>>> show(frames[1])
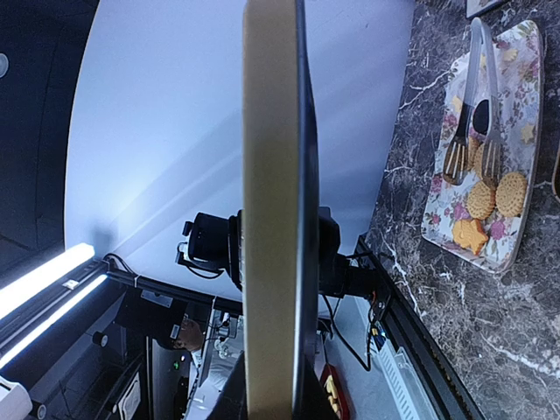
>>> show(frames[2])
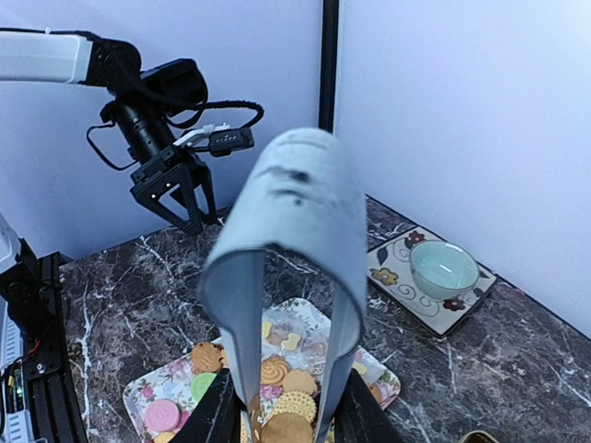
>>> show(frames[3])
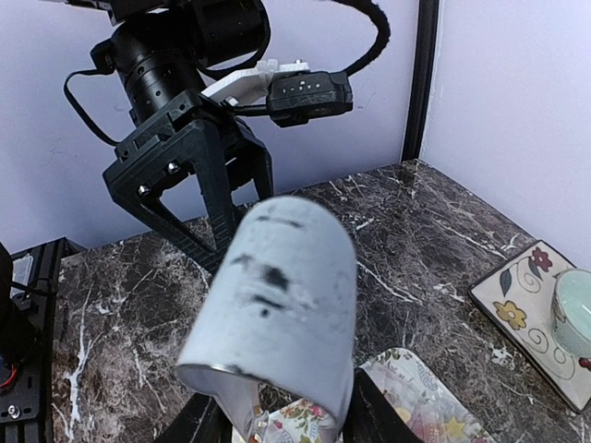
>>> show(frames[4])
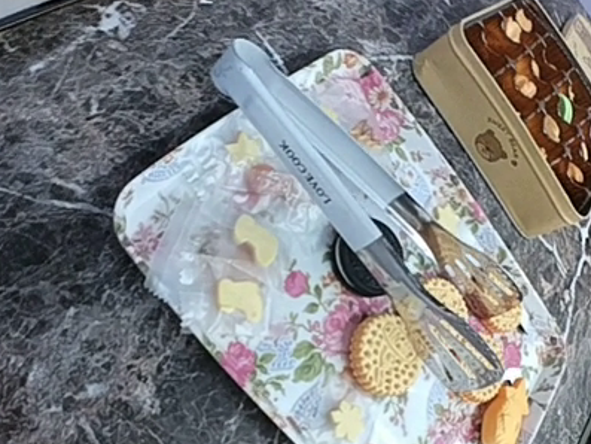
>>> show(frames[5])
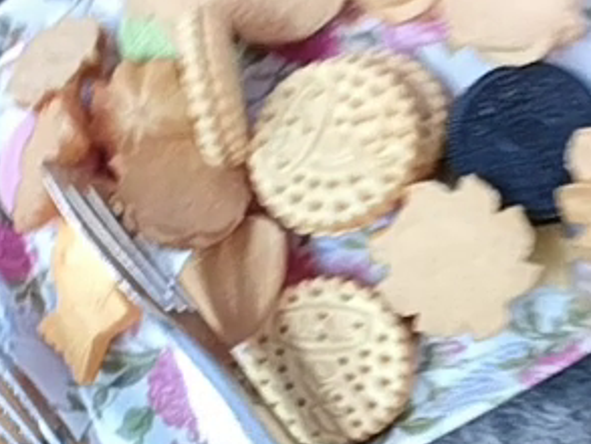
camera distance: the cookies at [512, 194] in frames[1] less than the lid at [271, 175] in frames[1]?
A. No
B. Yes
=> A. No
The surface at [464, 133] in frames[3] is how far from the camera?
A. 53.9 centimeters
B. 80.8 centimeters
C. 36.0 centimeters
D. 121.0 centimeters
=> A. 53.9 centimeters
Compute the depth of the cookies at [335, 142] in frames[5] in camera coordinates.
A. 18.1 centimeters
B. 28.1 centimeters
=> A. 18.1 centimeters
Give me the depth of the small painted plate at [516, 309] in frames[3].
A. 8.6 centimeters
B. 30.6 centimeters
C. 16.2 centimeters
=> B. 30.6 centimeters
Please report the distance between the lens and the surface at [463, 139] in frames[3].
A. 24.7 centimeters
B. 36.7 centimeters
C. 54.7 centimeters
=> C. 54.7 centimeters
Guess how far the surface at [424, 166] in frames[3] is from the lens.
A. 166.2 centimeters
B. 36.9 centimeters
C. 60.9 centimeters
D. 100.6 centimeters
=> C. 60.9 centimeters
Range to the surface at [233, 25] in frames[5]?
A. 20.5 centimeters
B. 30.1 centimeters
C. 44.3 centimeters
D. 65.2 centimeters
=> A. 20.5 centimeters
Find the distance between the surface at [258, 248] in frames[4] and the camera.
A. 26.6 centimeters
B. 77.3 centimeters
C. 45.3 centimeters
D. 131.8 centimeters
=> A. 26.6 centimeters
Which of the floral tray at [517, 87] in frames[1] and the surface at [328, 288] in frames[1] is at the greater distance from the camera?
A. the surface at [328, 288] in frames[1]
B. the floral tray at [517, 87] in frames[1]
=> A. the surface at [328, 288] in frames[1]
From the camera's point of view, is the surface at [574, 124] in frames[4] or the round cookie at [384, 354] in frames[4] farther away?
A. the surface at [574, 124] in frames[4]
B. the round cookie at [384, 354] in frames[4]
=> A. the surface at [574, 124] in frames[4]
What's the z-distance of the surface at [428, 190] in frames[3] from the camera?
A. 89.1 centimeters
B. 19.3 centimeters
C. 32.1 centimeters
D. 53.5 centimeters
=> D. 53.5 centimeters
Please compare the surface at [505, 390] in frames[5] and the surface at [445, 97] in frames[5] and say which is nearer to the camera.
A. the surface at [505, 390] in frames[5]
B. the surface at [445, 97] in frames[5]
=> A. the surface at [505, 390] in frames[5]
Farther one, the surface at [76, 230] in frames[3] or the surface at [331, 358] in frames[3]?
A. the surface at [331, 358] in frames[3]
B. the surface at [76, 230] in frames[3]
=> B. the surface at [76, 230] in frames[3]
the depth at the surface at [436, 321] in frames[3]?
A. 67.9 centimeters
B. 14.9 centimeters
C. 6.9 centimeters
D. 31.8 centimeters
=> D. 31.8 centimeters
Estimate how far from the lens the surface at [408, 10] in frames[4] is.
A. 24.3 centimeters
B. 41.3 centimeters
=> B. 41.3 centimeters
